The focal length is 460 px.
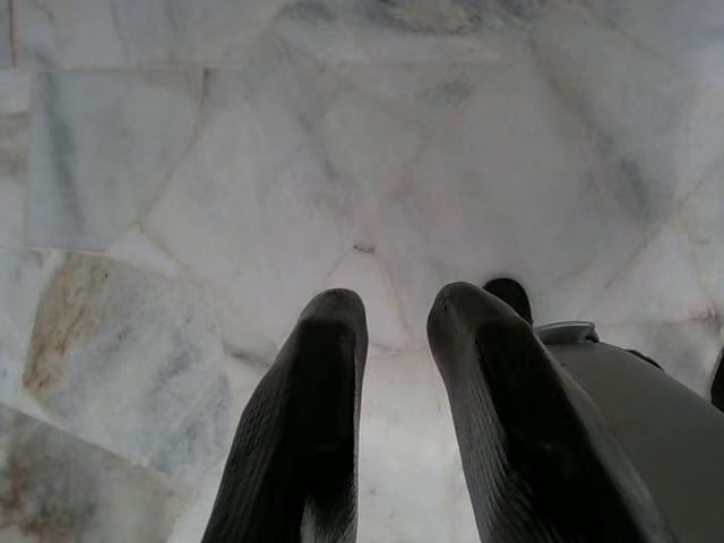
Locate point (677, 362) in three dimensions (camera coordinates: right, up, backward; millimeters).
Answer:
(410, -121, -603)

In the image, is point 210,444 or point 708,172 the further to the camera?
point 210,444

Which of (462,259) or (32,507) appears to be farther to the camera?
(32,507)

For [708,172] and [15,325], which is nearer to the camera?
[708,172]

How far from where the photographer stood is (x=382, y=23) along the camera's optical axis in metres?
0.671

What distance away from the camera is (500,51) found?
635 mm

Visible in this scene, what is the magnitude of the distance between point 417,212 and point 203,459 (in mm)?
521

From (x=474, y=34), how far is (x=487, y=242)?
292 mm

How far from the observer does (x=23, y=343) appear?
2.664ft

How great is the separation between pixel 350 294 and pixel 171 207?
73.9cm

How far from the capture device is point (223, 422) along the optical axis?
2.407ft

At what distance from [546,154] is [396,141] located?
0.208 metres

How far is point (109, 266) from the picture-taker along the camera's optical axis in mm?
777

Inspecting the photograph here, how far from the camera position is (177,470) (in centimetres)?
75.0

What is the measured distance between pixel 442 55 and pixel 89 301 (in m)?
0.696

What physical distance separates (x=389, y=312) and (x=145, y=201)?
45.0 cm

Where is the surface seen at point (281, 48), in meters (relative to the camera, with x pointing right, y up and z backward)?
(-0.131, 0.343, -0.707)

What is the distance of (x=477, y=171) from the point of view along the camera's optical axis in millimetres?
643

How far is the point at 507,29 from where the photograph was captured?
2.078ft

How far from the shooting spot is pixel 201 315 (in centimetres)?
73.9

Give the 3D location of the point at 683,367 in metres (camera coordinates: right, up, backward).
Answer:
(0.418, -0.127, -0.602)
